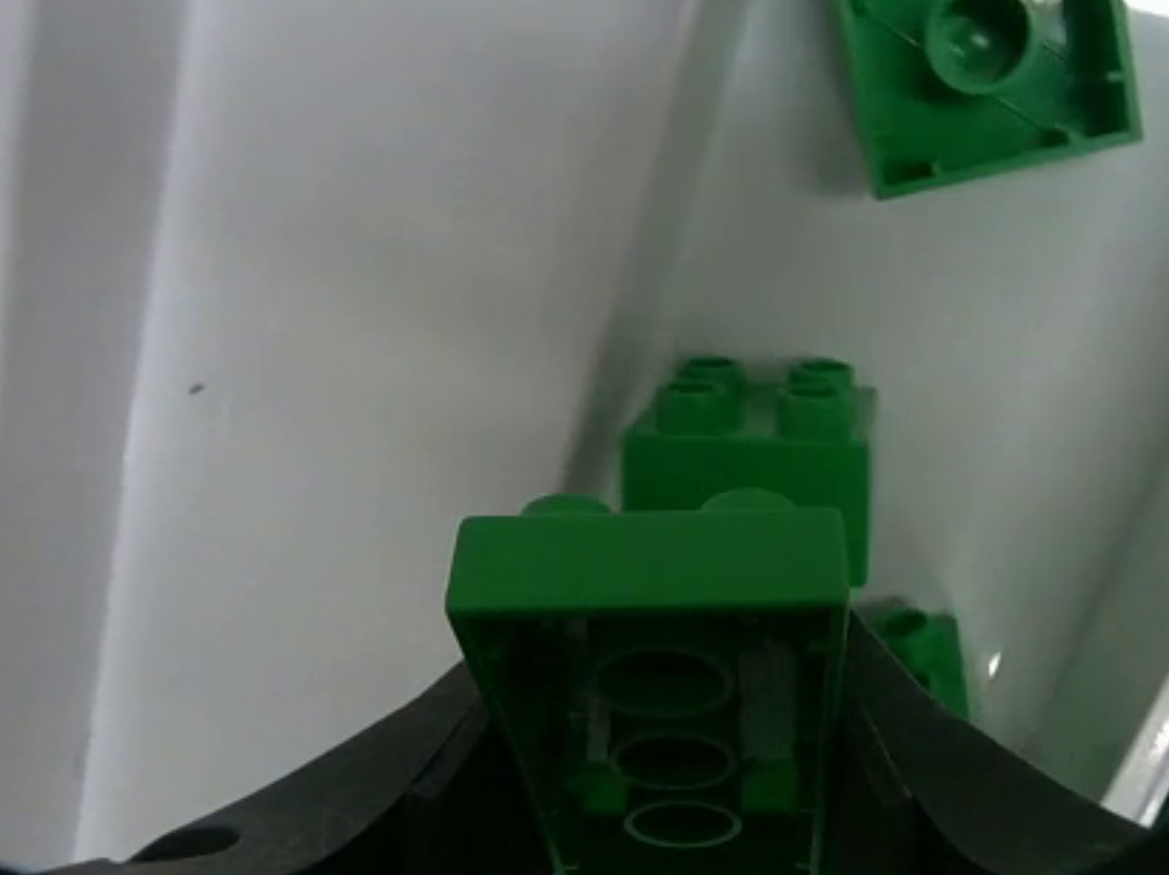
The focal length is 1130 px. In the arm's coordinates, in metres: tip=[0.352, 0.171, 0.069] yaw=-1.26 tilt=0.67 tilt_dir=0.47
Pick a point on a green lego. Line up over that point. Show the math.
Green lego: pixel (982, 7)
Going straight down, the gripper lands at: (690, 624)
Gap right in the picture ~ 0.035 m
Gap up in the picture ~ 0.076 m
Picture right, in the arm's axes = (cos(yaw), sin(yaw)) = (cos(-1.26), sin(-1.26)) = (0.306, -0.952)
Picture up, in the arm's axes = (-sin(yaw), cos(yaw)) = (0.952, 0.306)
Move = gap right * picture right + gap up * picture up = 0.035 * (0.306, -0.952) + 0.076 * (0.952, 0.306) = (0.083, -0.010) m
Target = tip + move = (0.352, 0.171) + (0.083, -0.010) = (0.435, 0.161) m
Length of the move = sqrt(0.083**2 + (-0.010)**2) = 0.084 m
Lined up already (within 0.02 m)? 0.084 >= 0.02, so no
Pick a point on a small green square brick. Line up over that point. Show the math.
Small green square brick: pixel (651, 654)
Going straight down, the gripper lands at: (690, 624)
Gap right in the picture ~ 0.003 m
Gap up in the picture ~ 0.013 m (as if seen from straight overhead; perspective puts the point's pixel below the landing spot)
Picture right, in the arm's axes = (cos(yaw), sin(yaw)) = (cos(-1.26), sin(-1.26)) = (0.306, -0.952)
Picture up, in the arm's axes = (-sin(yaw), cos(yaw)) = (0.952, 0.306)
Move = gap right * picture right + gap up * picture up = 0.003 * (0.306, -0.952) + 0.013 * (0.952, 0.306) = (0.013, 0.001) m
Target = tip + move = (0.352, 0.171) + (0.013, 0.001) = (0.365, 0.172) m
Length of the move = sqrt(0.013**2 + 0.001**2) = 0.013 m
Lined up already (within 0.02 m)? 0.013 < 0.02, so yes
